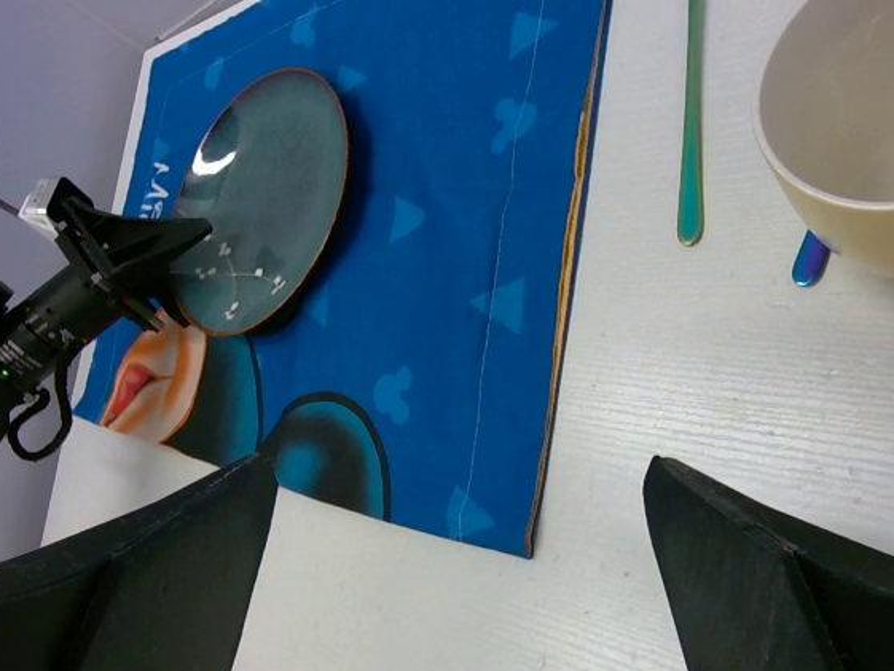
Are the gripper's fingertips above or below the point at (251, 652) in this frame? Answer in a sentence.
In the frame, the gripper's fingertips are above the point at (251, 652).

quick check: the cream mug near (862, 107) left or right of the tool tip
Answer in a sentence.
Relative to the end effector, the cream mug near (862, 107) falls on the right.

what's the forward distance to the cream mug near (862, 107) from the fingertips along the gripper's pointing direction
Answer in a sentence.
The along-axis distance from the fingertips to the cream mug near (862, 107) works out to 0.126 m.

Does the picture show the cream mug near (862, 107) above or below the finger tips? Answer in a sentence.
The cream mug near (862, 107) appears above the finger tips in the picture.

